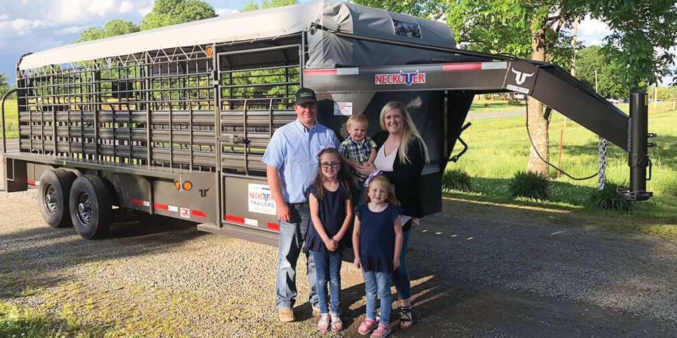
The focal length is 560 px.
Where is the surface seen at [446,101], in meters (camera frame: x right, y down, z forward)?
(1.21, -0.76, 6.25)

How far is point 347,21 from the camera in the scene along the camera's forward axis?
5.48m

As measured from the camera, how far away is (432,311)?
4.98 meters

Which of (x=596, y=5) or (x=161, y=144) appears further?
(x=596, y=5)

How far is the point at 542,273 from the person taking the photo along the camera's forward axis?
609 centimetres

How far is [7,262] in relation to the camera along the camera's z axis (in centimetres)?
644

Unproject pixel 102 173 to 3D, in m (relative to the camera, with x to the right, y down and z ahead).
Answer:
(-3.24, 0.06, 7.62)

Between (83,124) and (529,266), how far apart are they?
20.9 feet

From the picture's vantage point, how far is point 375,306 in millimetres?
4548

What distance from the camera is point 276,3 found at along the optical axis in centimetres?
3617

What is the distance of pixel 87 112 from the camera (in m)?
7.88

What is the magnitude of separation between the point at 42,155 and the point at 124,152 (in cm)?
224

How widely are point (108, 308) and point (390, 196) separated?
275 centimetres

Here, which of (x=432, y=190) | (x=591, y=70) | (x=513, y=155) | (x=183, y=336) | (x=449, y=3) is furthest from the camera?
(x=591, y=70)

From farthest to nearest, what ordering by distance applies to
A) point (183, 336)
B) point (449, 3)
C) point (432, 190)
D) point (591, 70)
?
point (591, 70)
point (449, 3)
point (432, 190)
point (183, 336)

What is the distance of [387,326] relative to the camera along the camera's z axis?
4.40 meters

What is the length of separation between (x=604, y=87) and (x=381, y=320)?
2205 inches

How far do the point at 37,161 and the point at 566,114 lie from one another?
778 cm

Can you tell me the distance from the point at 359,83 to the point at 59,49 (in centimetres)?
555

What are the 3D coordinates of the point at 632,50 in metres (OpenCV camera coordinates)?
(5.11, -2.06, 9.65)

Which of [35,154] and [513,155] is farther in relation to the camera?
[513,155]

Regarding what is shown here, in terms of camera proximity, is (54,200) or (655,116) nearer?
(54,200)

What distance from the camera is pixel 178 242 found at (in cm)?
745
